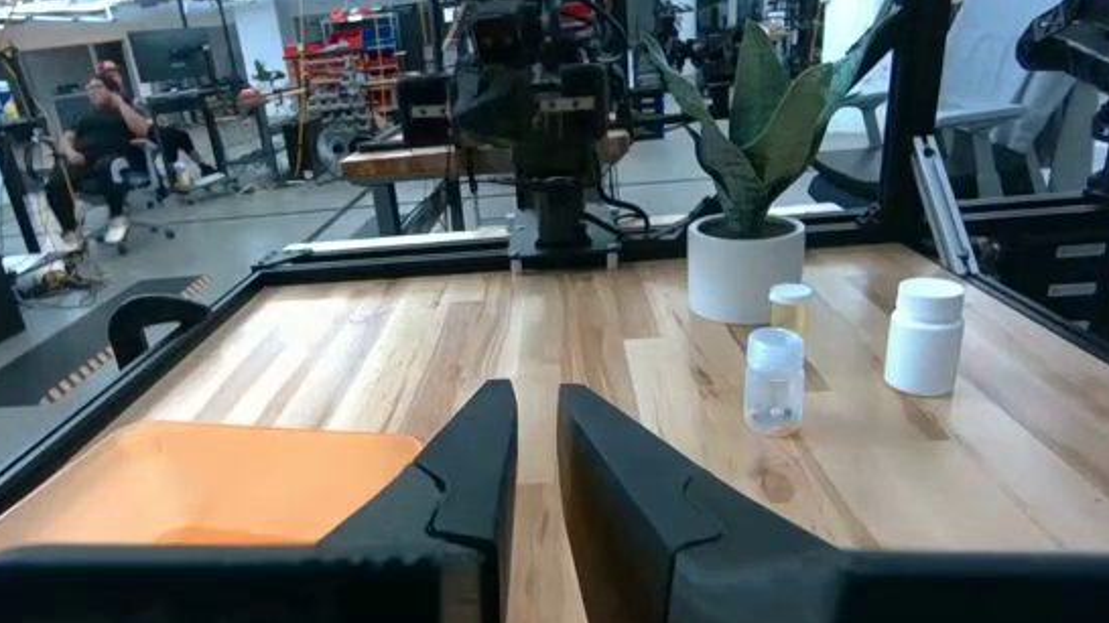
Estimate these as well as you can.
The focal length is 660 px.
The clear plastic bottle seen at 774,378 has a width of 1.3 inches.
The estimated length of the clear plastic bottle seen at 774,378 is 2.7 inches.
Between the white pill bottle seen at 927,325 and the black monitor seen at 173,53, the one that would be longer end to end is the black monitor.
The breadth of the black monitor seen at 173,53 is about 13.9 inches.
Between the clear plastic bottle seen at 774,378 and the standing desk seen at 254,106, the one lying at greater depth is the standing desk.
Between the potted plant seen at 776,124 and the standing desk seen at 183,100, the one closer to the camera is the potted plant.
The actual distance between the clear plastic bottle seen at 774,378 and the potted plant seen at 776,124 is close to 8.3 inches.
